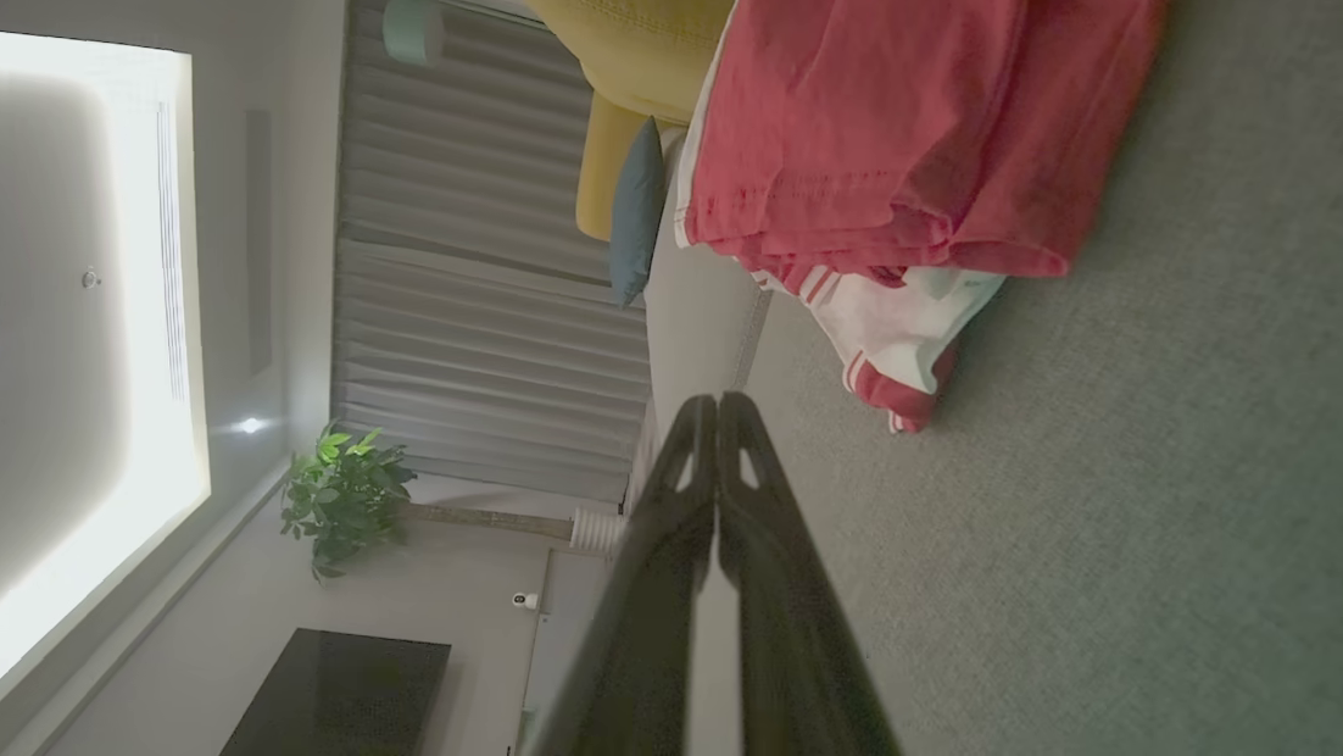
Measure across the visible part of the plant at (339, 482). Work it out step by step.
Real size ≈ 67.3 cm
Opposite edges: (317, 441), (372, 544)
Size in pixels = √((372 - 317)² + (544 - 441)²) = 117 px
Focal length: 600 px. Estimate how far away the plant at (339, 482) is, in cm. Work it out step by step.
Depth = focal length × real size / size in pixels = 600 × 67.3 / 117 = 345.1 cm
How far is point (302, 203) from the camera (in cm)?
347.2
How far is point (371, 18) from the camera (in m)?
3.225
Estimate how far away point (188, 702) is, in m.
2.394
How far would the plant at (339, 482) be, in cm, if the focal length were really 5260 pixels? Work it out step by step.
Depth = focal length × real size / size in pixels = 5260 × 67.3 / 117 = 3025.6 cm
